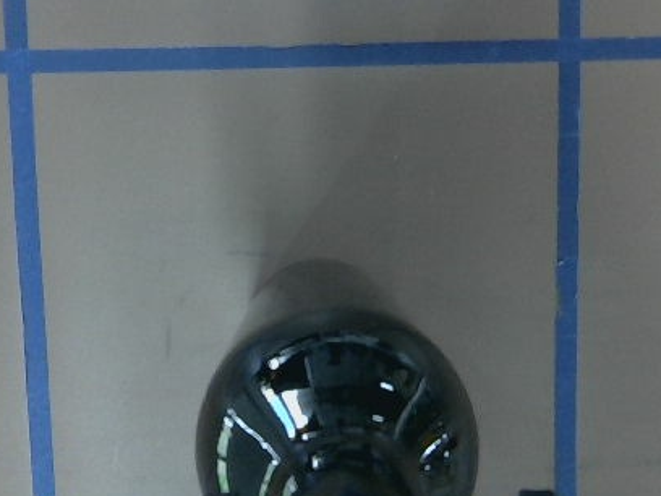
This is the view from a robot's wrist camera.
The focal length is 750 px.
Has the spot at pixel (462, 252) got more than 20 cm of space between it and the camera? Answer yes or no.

yes

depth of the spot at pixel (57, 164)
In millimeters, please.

326

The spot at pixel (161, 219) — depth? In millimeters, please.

330

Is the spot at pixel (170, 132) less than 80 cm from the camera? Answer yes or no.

yes

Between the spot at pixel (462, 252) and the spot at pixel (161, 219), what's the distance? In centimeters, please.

13.5

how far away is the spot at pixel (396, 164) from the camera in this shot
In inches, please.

13.1

